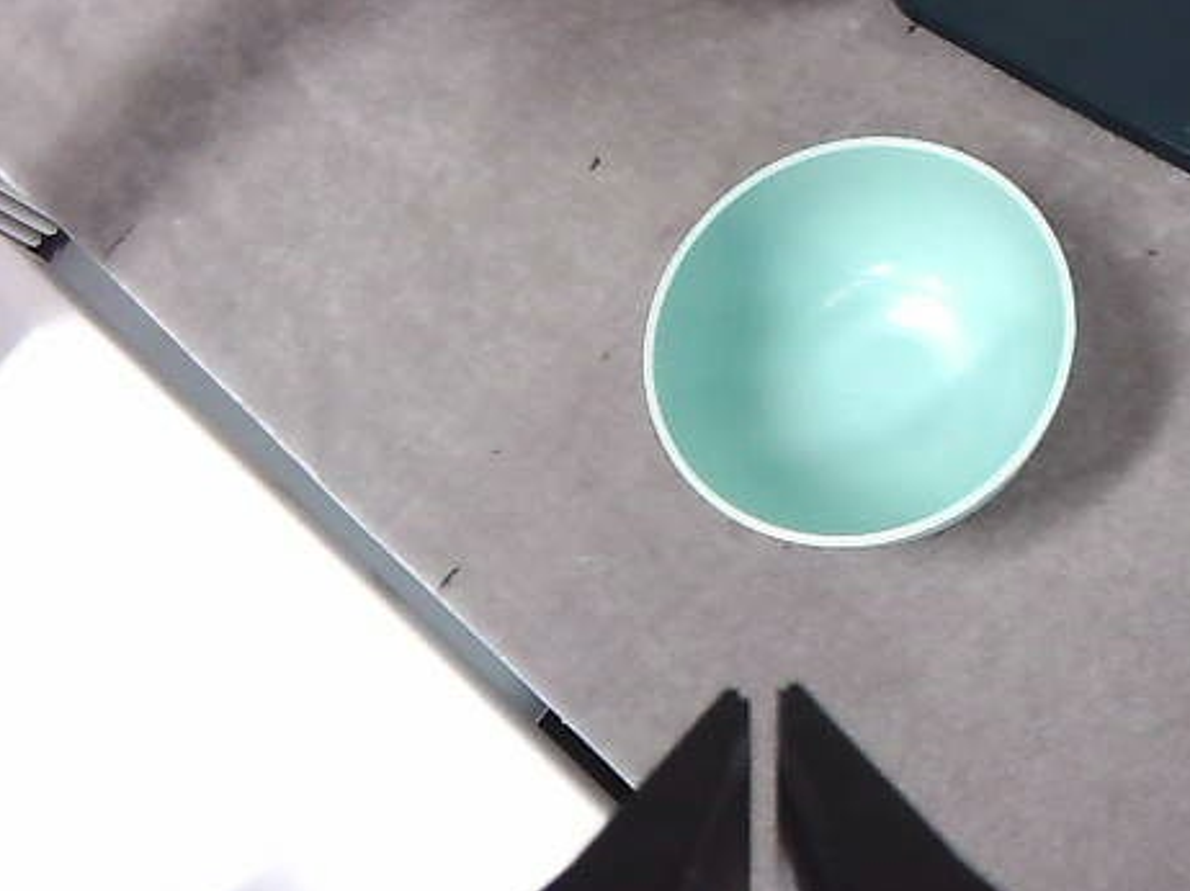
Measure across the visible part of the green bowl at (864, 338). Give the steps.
Physical span ≈ 11.8 cm
Opposite edges: (763, 535), (955, 150)
Apparent span = sqrt((955 - 763)^2 + (535 - 150)^2) = 430 px
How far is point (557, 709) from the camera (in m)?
0.369
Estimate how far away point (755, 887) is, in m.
0.334
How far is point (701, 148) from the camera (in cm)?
41.7
